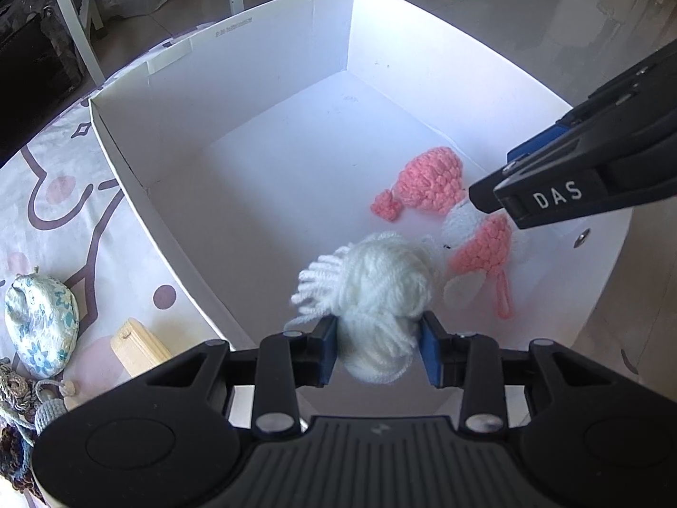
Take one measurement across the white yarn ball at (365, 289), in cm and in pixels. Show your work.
Physical span: about 5.2 cm
Edge pixels: (340, 358), (387, 232)
Span in the image = sqrt((387 - 340)^2 + (358 - 232)^2) = 134 px
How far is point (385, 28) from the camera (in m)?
0.298
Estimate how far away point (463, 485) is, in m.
0.044
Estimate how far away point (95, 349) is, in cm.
21.0
